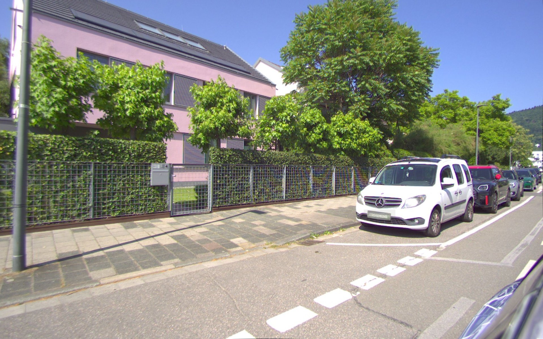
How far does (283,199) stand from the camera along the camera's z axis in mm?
10036

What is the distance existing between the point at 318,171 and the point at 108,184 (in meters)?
7.61

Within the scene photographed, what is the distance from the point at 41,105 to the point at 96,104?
1.04m

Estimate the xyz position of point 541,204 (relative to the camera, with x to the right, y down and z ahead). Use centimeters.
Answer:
(1135, 152, 1163)

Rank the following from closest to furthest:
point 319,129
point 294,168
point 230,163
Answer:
1. point 230,163
2. point 294,168
3. point 319,129

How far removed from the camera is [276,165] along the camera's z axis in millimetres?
9876

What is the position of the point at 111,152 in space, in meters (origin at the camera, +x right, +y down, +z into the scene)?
(-3.61, -0.30, 6.46)

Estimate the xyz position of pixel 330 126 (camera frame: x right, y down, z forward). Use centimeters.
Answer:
(263, -160, 1174)

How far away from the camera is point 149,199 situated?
706cm

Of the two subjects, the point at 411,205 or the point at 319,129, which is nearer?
the point at 411,205

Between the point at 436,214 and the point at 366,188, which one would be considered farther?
the point at 366,188

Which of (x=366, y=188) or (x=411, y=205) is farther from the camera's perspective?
(x=366, y=188)

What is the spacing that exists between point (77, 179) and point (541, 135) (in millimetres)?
70522

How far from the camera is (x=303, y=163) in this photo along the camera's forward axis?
10.8m

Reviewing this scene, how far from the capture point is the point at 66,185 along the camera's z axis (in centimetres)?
601

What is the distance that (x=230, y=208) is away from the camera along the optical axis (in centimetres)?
854

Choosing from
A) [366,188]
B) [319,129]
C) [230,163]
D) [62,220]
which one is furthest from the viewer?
[319,129]

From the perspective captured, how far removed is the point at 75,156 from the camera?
6.05m

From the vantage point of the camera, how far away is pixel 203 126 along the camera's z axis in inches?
326

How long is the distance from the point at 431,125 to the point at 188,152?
21.7 m

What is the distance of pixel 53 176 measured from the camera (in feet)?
19.1

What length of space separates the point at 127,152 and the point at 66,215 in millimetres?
1801

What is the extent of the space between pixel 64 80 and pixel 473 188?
10.7 metres
